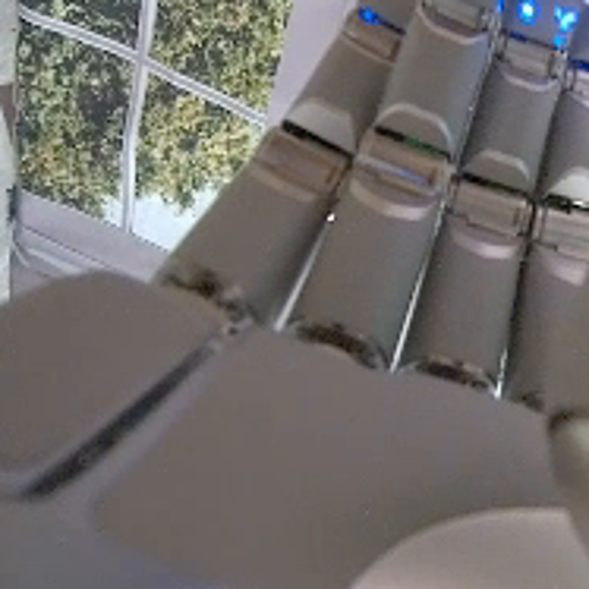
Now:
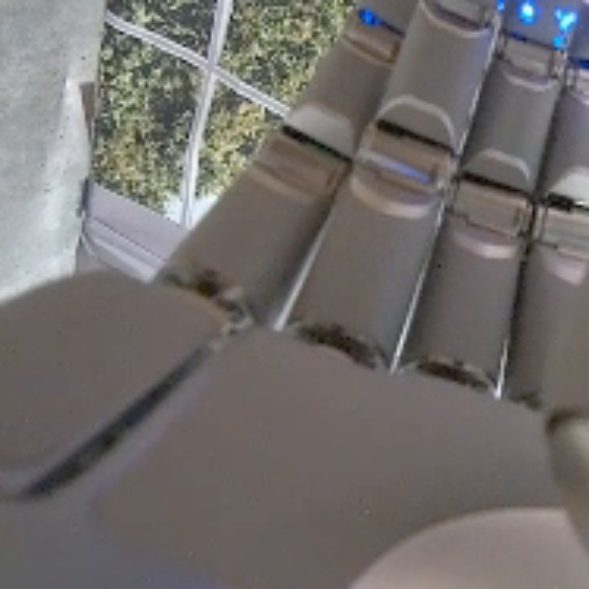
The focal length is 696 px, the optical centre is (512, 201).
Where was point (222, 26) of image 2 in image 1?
[150, 15]
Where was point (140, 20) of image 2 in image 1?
[58, 13]
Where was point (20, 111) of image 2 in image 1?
out of view
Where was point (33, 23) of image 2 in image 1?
out of view
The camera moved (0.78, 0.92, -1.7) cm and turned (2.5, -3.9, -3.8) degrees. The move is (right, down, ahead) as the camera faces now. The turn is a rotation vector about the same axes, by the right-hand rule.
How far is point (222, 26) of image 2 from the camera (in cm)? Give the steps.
Match in image 1: (150, 15)
Lens distortion: small, but non-square pixels can throw off triangulation
Depth by eye ≈ 64.2 cm
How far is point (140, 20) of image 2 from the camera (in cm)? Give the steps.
Match in image 1: (58, 13)
Lens distortion: small, but non-square pixels can throw off triangulation
Depth by eye ≈ 65.2 cm
